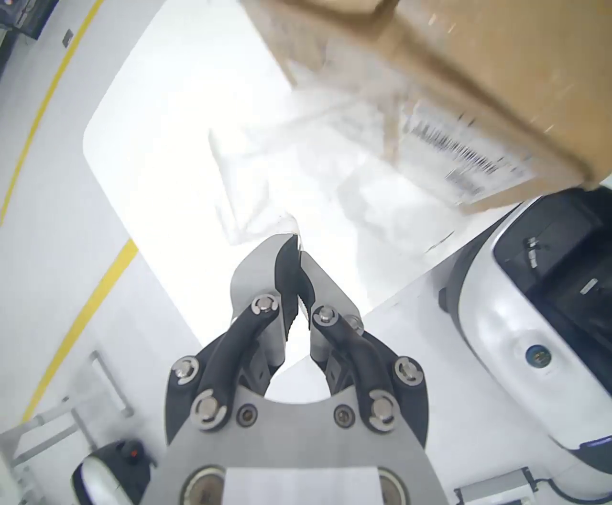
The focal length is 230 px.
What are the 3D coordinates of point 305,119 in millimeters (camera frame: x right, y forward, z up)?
(10, 287, 172)

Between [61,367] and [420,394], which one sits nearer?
[420,394]

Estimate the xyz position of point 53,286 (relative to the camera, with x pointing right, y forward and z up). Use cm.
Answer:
(-177.9, 155.3, -23.2)

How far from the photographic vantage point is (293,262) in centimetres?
11.7

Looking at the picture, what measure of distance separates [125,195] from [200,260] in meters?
0.20

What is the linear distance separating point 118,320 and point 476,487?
191.0cm

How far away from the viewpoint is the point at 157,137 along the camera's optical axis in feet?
1.20

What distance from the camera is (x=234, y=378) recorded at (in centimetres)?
6.8

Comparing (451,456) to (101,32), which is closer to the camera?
(451,456)

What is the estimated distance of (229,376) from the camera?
2.66 inches

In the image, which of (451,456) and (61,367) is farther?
(61,367)

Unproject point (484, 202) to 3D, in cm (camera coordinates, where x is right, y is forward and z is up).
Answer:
(16.4, 19.4, 4.6)

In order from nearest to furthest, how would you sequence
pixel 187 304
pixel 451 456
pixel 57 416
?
1. pixel 187 304
2. pixel 451 456
3. pixel 57 416

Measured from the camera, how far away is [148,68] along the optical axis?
1.192 ft

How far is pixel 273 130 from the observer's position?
0.989ft

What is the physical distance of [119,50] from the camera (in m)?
1.21

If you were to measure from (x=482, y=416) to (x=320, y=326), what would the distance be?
1.07 m

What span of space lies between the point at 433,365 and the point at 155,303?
1345mm

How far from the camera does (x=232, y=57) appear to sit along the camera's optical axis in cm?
31.3

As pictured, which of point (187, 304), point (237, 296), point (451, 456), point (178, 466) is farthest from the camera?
point (451, 456)

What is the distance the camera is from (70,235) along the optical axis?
4.734ft

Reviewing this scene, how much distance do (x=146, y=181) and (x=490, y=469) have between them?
1362 millimetres

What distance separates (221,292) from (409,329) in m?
0.75
